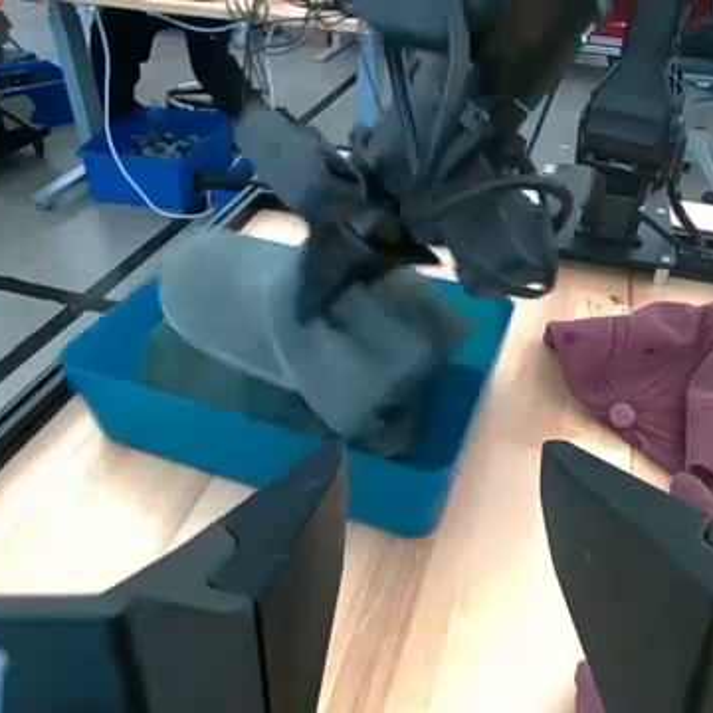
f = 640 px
Q: Which half of the photo could you skip when looking for the maroon hat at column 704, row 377, right or left?
[a] right [b] left
A: [b] left
Q: Sliding the camera sideways to get the maroon hat out of the shot quickest, which way should it move, right or left?
[a] left [b] right
A: [a] left
